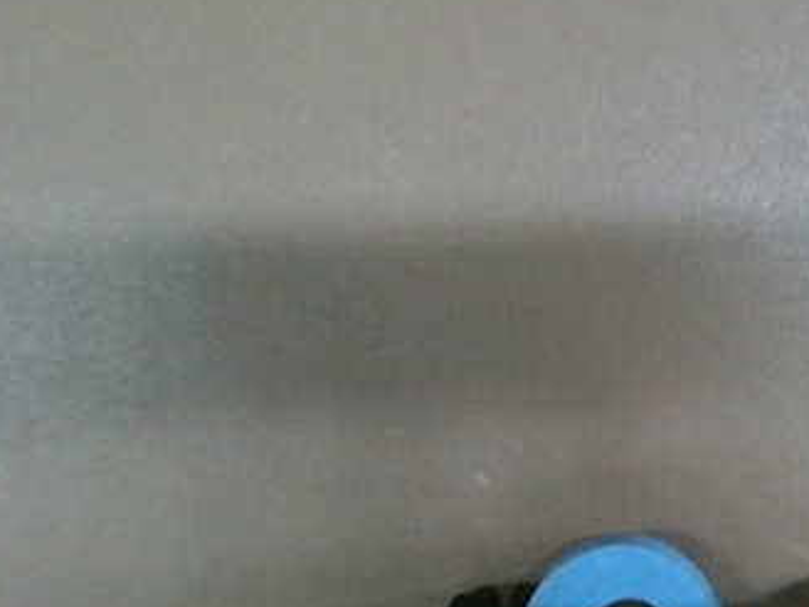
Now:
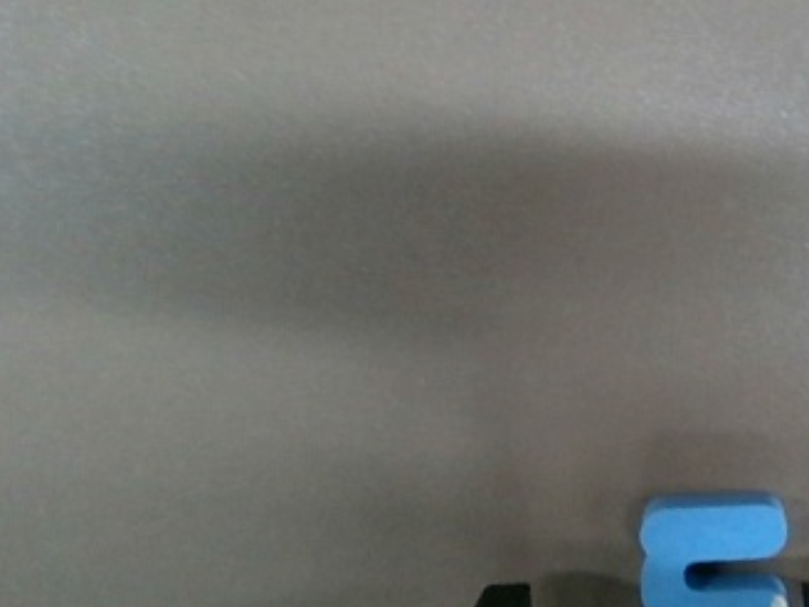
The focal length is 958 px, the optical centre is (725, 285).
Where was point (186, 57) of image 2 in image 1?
out of view
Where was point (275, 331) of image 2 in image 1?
out of view
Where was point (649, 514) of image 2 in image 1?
out of view
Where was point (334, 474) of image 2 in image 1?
out of view
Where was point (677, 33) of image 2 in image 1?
out of view
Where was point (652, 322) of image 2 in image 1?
out of view
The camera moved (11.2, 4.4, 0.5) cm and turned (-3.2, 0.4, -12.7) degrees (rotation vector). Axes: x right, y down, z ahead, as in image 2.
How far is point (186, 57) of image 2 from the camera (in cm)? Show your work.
In image 1: out of view, so can't triangulate
Depth by eye ≈ 15.4 cm
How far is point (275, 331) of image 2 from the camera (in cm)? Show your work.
In image 1: out of view, so can't triangulate
Depth by eye ≈ 15.7 cm
